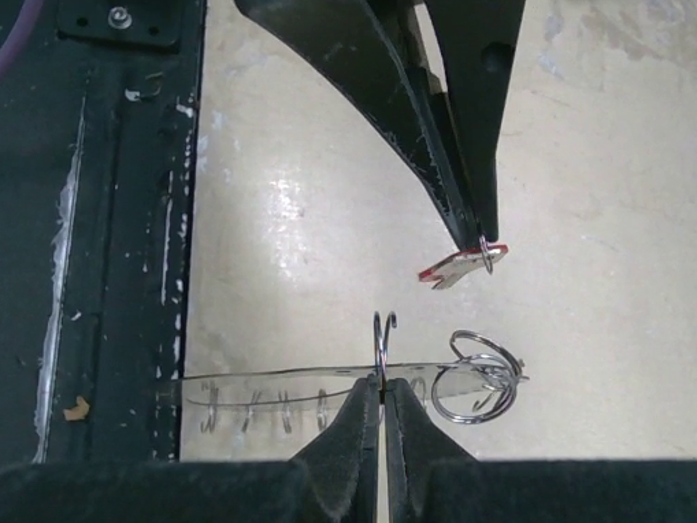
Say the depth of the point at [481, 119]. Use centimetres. 14.9 centimetres
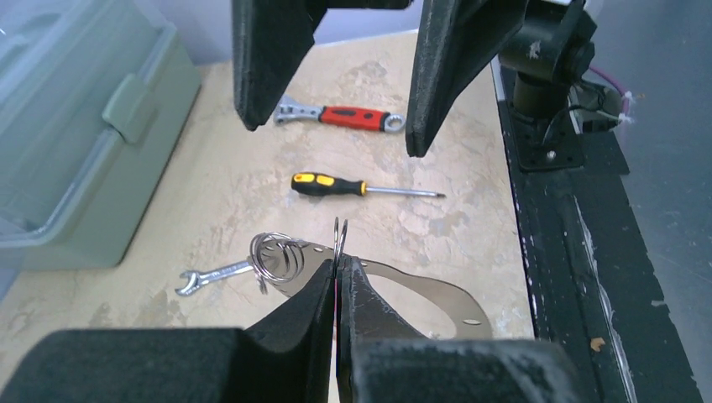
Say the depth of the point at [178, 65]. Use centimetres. 62.1 centimetres
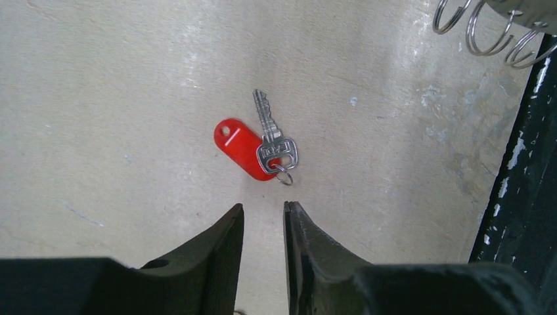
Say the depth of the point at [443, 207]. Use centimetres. 18.0 centimetres
